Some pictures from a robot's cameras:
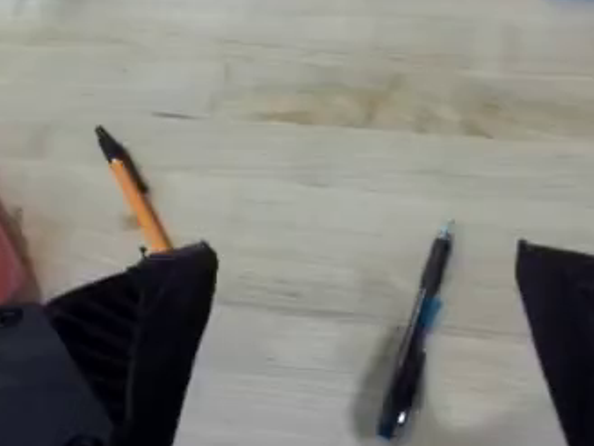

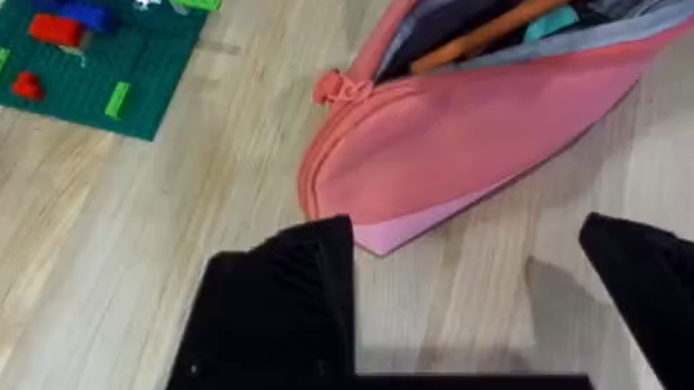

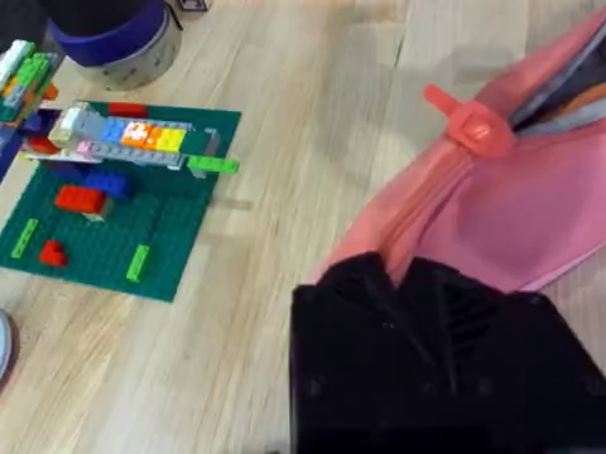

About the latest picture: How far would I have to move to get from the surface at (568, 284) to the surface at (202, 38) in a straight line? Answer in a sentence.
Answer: As the crow flies, the surface at (568, 284) to the surface at (202, 38) is 349 mm.
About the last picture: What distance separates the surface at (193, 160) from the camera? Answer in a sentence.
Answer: By my estimate, the surface at (193, 160) is 278 mm from the camera.
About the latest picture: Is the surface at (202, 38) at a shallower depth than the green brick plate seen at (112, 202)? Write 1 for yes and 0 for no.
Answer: 0
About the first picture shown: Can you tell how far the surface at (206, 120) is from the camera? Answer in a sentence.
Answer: By my estimate, the surface at (206, 120) is 492 mm from the camera.
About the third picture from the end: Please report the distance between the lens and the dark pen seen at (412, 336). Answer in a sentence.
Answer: The distance between the lens and the dark pen seen at (412, 336) is 407 mm.
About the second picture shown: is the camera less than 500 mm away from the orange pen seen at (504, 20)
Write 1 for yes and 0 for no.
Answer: 1
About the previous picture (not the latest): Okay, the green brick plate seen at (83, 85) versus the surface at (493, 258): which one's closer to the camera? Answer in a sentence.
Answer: Between the green brick plate seen at (83, 85) and the surface at (493, 258), the one closer to the camera is the surface at (493, 258).
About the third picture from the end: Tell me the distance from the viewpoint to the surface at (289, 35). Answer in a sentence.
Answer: By my estimate, the surface at (289, 35) is 498 mm from the camera.
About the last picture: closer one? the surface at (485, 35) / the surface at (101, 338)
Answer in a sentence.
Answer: The nearer to the camera, of the surface at (485, 35) and the surface at (101, 338), is the surface at (101, 338).
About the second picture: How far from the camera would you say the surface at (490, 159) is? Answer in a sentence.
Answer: Relative to the camera, the surface at (490, 159) sits at a depth of 263 mm.
